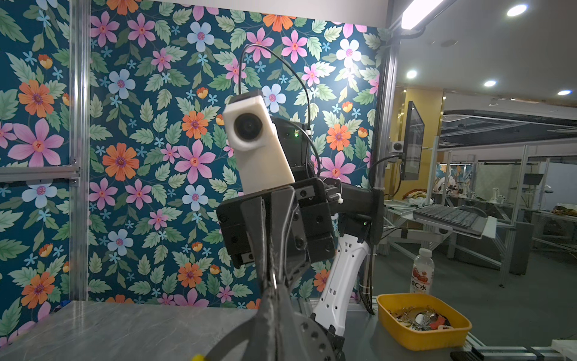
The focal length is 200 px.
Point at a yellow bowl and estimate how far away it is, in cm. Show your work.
Location: (437, 339)
Endpoints: (381, 323), (468, 319)
Size in pixels = √((468 - 381)² + (323 - 319)²) = 87 px
True size ≈ 26.1 cm
Depth = focal length · true size / size in pixels = 200 · 26.1 / 87 = 60.0 cm
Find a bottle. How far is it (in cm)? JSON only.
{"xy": [423, 266], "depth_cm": 77.9}
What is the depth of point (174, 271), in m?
0.734
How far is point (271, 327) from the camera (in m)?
0.068
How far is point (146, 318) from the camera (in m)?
0.611
